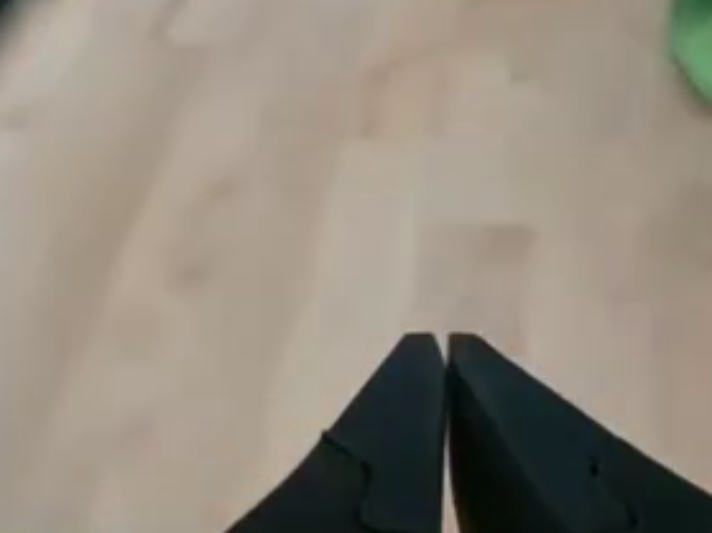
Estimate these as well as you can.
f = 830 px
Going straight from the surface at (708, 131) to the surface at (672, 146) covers 0.7 inches.
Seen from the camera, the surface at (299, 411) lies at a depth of 12.7 inches.
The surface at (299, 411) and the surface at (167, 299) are 3.5 inches apart.
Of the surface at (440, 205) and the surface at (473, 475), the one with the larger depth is the surface at (440, 205).
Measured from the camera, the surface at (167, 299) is 14.5 inches away.
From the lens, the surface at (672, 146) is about 14.2 inches away.
